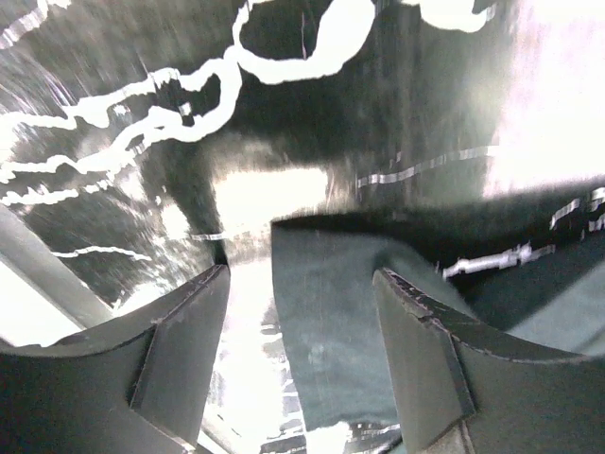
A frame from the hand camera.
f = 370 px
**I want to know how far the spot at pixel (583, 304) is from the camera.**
0.189 m

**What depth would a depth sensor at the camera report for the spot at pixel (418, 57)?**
0.100 m

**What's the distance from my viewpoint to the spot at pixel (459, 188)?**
0.134 m

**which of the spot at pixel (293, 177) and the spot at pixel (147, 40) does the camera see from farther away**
The spot at pixel (293, 177)

